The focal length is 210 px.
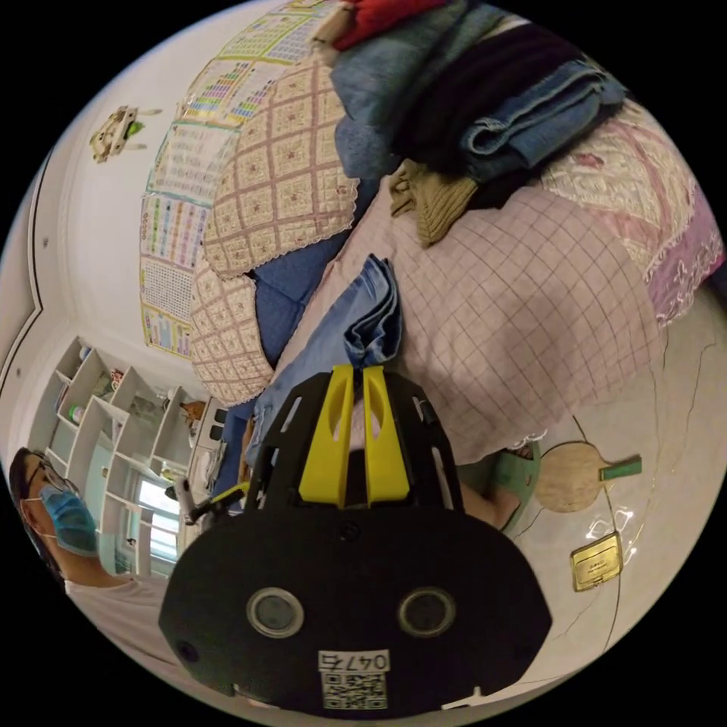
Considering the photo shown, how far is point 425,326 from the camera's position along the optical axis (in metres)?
0.198

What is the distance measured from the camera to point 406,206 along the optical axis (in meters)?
0.301

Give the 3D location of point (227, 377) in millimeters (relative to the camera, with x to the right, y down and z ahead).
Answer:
(-770, 51, 1029)

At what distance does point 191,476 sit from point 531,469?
1.967 metres

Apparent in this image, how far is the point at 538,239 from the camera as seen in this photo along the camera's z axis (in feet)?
0.377

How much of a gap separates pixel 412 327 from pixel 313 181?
0.564m

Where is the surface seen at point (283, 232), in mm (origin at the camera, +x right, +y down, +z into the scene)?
(-259, -418, 553)

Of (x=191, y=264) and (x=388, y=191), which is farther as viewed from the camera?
(x=191, y=264)

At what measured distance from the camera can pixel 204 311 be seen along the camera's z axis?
81.7cm

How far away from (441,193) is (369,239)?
0.267 metres

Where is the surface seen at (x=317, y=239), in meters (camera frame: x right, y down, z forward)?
(-0.148, -0.383, 0.560)

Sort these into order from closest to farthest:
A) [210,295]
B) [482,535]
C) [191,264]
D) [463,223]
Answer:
[482,535] < [463,223] < [210,295] < [191,264]

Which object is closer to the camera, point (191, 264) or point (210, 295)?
point (210, 295)

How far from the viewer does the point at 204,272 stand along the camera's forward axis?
0.723 m

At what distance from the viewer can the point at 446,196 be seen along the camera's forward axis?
0.167 meters

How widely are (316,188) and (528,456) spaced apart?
0.915 metres

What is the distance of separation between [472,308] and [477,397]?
75 mm

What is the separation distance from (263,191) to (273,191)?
4.0 centimetres

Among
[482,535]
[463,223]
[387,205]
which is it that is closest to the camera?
[482,535]

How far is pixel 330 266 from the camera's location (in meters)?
0.573

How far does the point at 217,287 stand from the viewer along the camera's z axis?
744 millimetres

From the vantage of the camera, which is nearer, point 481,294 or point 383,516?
point 383,516

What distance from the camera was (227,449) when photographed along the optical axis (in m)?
1.145
